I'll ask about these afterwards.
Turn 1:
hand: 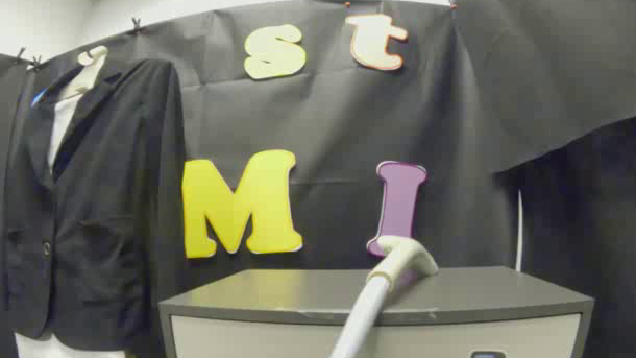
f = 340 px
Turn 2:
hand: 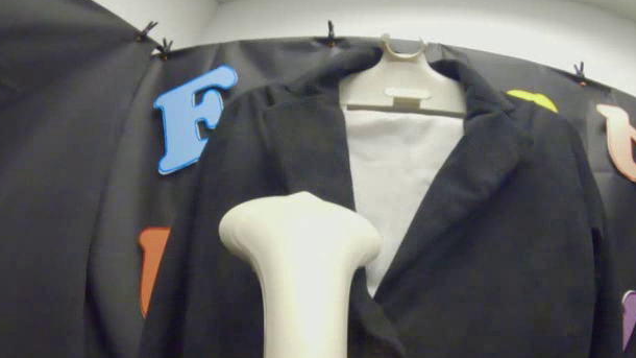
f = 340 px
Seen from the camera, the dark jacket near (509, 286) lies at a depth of 213 mm.
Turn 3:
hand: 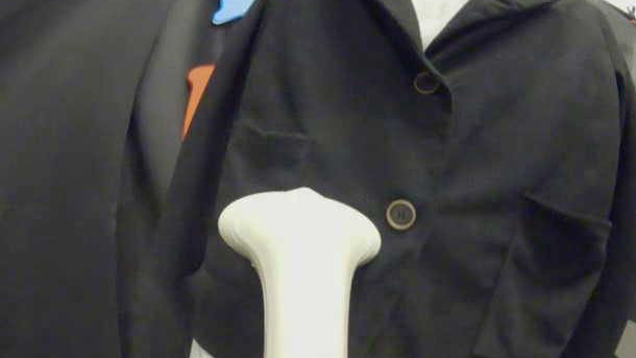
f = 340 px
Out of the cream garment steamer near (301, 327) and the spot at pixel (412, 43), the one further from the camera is the spot at pixel (412, 43).
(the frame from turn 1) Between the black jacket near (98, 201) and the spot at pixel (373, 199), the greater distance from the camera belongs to the spot at pixel (373, 199).
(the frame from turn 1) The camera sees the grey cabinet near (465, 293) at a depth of 378 mm.
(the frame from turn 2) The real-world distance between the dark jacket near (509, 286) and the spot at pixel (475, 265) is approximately 34 mm.
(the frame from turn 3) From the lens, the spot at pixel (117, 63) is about 649 mm away.
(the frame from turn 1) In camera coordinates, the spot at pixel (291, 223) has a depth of 915 mm.
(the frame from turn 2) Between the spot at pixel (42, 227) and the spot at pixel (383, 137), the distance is 691 mm.
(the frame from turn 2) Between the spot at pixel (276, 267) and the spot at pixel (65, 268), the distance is 699 mm.
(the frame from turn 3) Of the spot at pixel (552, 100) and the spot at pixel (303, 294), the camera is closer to the spot at pixel (303, 294).
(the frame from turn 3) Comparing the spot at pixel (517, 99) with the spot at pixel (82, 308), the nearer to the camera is the spot at pixel (517, 99).
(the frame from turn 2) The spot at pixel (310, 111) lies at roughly 306 mm from the camera.
